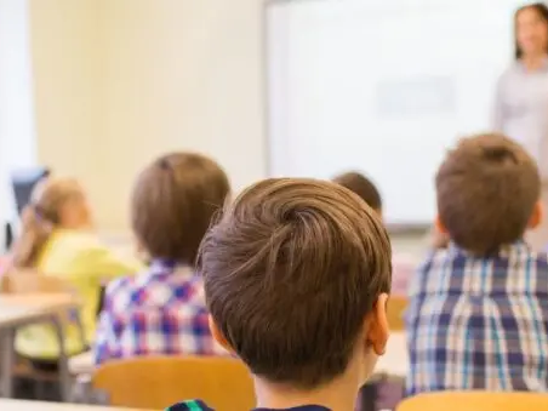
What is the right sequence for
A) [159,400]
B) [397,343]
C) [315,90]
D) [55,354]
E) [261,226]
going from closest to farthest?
[261,226] < [159,400] < [397,343] < [55,354] < [315,90]

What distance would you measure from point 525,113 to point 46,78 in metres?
2.85

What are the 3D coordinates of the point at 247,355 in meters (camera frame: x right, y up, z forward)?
(-0.03, -0.15, 1.04)

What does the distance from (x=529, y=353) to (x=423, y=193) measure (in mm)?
3654

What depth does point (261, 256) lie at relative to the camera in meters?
1.00

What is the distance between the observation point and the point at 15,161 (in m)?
6.06

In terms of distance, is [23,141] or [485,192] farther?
[23,141]

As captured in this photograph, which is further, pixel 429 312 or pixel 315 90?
pixel 315 90

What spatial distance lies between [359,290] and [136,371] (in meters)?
1.08

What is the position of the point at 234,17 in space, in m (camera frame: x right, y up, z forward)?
(-0.23, 1.10, 6.02)

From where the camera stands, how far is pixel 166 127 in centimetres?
628

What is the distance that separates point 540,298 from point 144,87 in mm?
4483

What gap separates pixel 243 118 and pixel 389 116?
2.88 ft

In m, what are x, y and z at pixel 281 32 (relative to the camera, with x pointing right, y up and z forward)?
(0.04, 0.99, 5.90)

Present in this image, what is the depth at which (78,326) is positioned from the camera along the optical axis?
3804 millimetres

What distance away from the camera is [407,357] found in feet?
7.95

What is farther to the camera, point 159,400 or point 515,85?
point 515,85

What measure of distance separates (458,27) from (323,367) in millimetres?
4690

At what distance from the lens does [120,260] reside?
3820mm

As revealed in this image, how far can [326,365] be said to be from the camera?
104 cm

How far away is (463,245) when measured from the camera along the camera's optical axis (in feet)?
7.19

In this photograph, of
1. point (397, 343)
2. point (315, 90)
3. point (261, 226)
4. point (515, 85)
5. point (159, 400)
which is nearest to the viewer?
point (261, 226)

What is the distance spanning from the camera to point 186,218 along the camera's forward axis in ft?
7.67
